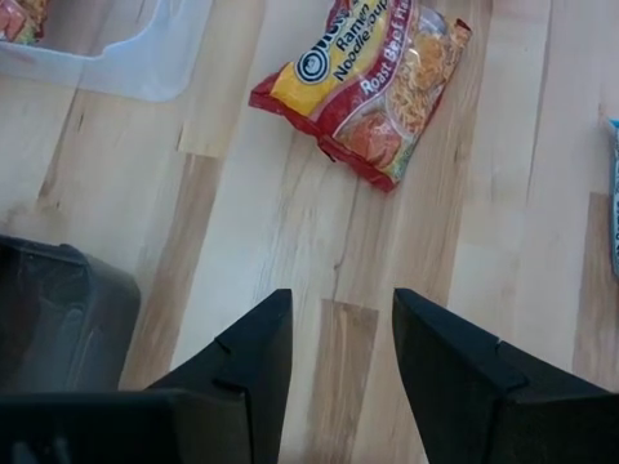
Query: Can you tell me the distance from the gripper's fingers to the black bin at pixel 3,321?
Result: 288 millimetres
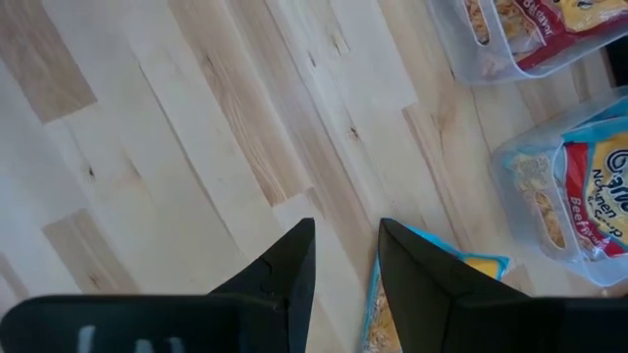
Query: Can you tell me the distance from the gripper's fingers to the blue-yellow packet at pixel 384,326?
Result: 238 millimetres
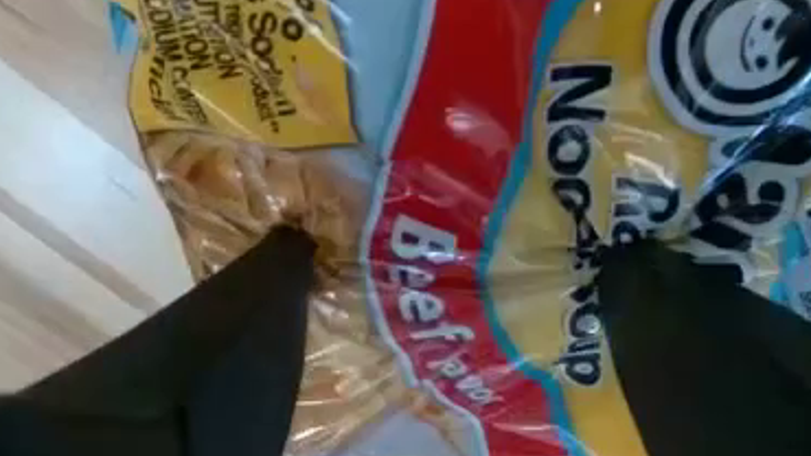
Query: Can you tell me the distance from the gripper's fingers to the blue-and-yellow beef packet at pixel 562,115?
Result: 35 millimetres
